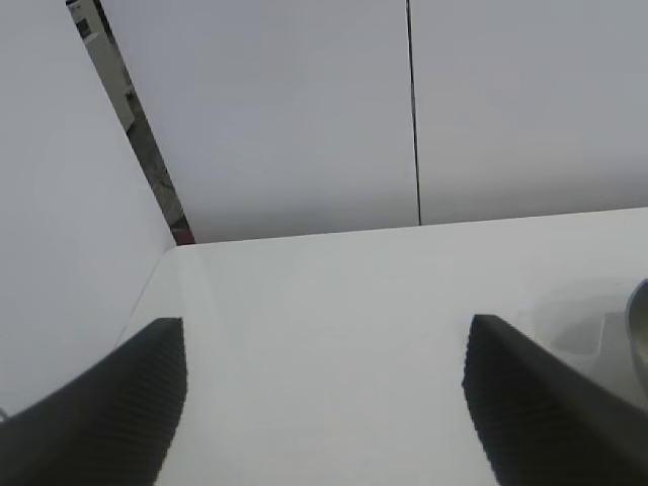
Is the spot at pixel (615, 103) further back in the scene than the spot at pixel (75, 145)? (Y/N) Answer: Y
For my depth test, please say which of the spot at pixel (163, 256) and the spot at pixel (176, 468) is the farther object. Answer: Of the spot at pixel (163, 256) and the spot at pixel (176, 468), the one sitting further away is the spot at pixel (163, 256).
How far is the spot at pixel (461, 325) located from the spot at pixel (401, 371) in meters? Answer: The spot at pixel (461, 325) and the spot at pixel (401, 371) sit about 0.094 m from each other.
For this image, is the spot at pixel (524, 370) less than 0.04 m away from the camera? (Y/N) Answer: N
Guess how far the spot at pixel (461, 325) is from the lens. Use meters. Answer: The z-distance from the camera to the spot at pixel (461, 325) is 0.603 m.
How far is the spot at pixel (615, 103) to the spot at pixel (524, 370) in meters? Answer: The estimated distance from the spot at pixel (524, 370) to the spot at pixel (615, 103) is 0.733 m.
